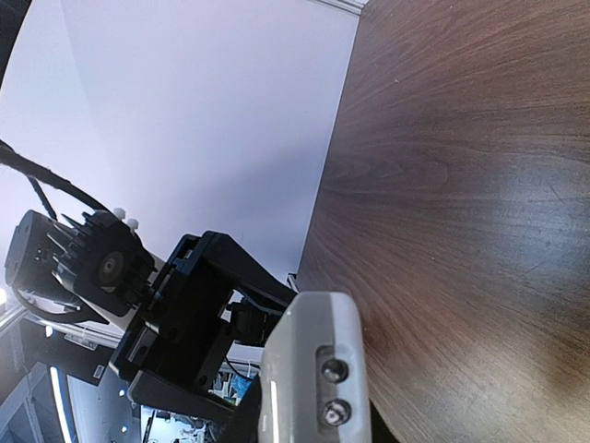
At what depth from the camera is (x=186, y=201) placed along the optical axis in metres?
0.70

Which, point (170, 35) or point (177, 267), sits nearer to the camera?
point (177, 267)

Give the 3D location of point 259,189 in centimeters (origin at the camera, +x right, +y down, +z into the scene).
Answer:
(-9.4, -7.1, 72.7)

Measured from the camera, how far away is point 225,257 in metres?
0.17

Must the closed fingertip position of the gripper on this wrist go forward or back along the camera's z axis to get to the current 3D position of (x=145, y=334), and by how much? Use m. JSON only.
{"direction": "forward", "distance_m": 0.065}

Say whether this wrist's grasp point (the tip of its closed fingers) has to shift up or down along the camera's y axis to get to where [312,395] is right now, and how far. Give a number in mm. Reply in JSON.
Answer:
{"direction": "up", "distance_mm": 25}

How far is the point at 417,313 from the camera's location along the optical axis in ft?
0.90

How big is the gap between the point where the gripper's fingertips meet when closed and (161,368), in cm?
11.6

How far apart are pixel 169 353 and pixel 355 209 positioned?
36.3cm

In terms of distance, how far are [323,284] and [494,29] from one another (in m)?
0.46

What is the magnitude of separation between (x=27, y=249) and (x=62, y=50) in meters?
0.79

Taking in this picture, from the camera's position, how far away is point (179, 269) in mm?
171

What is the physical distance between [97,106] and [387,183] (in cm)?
69.4

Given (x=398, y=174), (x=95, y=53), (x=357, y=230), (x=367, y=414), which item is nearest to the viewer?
(x=367, y=414)

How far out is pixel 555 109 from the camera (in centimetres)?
15.5

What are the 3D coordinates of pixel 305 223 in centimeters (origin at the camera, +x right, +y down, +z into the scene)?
(1.5, 0.9, 75.8)

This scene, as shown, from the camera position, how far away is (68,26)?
0.56 m

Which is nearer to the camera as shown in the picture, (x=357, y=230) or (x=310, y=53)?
(x=357, y=230)

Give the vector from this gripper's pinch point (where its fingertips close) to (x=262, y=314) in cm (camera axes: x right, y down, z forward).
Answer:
(-6.8, 11.2, 44.2)

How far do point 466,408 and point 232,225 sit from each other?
24.90 inches

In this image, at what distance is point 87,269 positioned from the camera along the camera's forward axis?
0.10 m

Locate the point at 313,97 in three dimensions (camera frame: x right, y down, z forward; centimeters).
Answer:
(3.4, -29.3, 71.2)

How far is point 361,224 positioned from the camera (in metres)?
0.44

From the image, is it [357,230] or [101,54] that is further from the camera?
[101,54]

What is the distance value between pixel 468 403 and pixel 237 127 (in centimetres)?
67.9

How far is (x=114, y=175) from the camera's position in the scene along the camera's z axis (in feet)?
2.17

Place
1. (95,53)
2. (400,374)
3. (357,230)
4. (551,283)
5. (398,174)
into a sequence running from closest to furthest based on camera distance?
(551,283) → (400,374) → (398,174) → (357,230) → (95,53)
